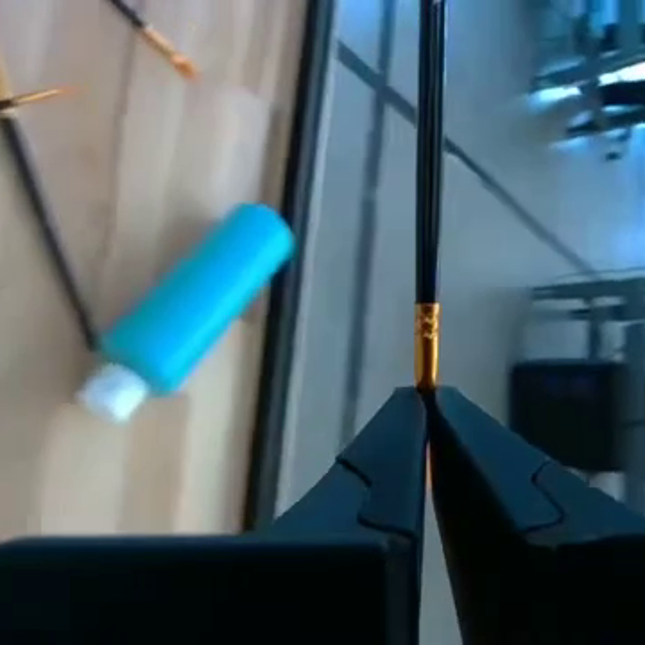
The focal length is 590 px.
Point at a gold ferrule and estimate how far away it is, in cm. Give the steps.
Location: (427, 321)
Opposite edges: (424, 389), (427, 303)
Span in pixels = √((427 - 424)² + (389 - 303)²) = 86 px
Physical span ≈ 1.5 cm
Depth = focal length · physical span / span in pixels = 590 · 1.5 / 86 = 10.3 cm
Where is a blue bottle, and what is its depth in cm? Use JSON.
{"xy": [160, 339], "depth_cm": 31.7}
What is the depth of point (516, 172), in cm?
289.6
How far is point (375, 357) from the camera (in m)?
1.92
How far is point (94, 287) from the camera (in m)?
0.33
